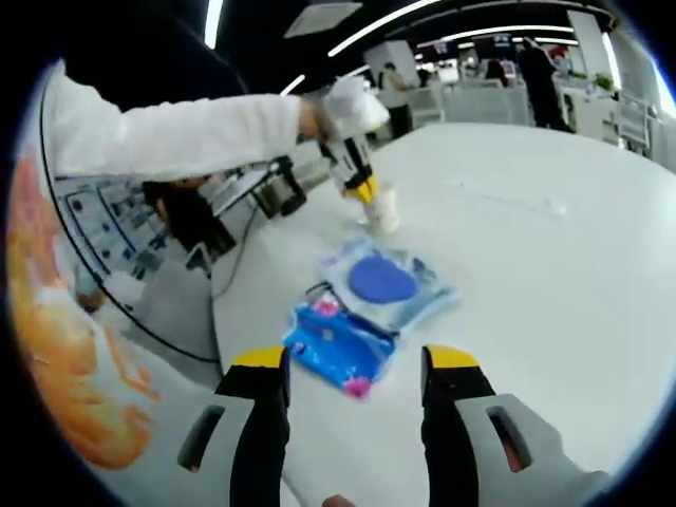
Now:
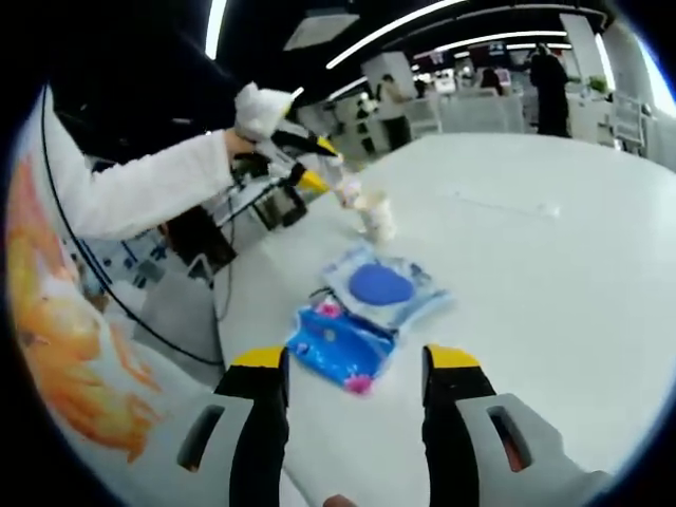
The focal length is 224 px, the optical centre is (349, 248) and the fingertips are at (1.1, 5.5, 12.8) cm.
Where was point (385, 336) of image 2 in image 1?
[384, 337]
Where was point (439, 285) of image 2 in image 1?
[444, 283]
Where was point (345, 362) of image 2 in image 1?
[344, 364]
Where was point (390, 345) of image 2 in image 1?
[390, 348]
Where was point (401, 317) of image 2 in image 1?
[403, 318]
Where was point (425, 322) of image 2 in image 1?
[428, 322]
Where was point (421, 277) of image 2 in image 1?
[426, 274]
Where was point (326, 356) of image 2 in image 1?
[324, 356]
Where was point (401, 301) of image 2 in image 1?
[403, 299]
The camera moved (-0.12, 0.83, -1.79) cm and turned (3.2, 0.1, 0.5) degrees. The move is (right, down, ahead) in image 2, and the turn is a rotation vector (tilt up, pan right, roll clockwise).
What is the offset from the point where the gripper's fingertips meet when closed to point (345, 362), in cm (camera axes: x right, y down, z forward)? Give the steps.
Same point in image 1: (344, 364)
Lens distortion: small
Corrected for the turn = (344, 364) rotated by (-3.2, -0.1, -0.5) degrees = (345, 380)
Parallax in y = 380 − 362 = 18 px
Pixels from centre = 380 − 248 = 132 px
Depth = (focal length × move down − pixels from centre × move ahead) / parallax = (224 × 0.83 − 132 × (-1.79)) / 18 = (185.92 − (-236.28)) / 18 = 422.2 / 18 = 23.5 cm
Right of the camera ≈ -0.4 cm
Down from the camera ≈ 13.3 cm
From the fingertips = (right, down, depth) − fingertips = (-0.4, 13.3, 23.5) − (1.1, 5.5, 12.8) = (-1.5, 7.8, 10.7) cm
Between the fingers? no
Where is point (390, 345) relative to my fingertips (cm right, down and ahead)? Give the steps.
Same point in image 1: (390, 348)
Lens distortion: small
Corrected for the turn = (390, 348) rotated by (-3.2, -0.1, -0.5) degrees = (392, 363)
Parallax in y = 363 − 345 = 18 px
Pixels from centre = 363 − 248 = 115 px
Depth = (focal length × move down − pixels from centre × move ahead) / parallax = (224 × 0.83 − 115 × (-1.79)) / 18 = (185.92 − (-205.85)) / 18 = 391.77 / 18 = 21.8 cm
Right of the camera ≈ 4.3 cm
Down from the camera ≈ 10.3 cm
From the fingertips = (right, down, depth) − fingertips = (4.3, 10.3, 21.8) − (1.1, 5.5, 12.8) = (3.2, 4.8, 9.0) cm
Between the fingers? no
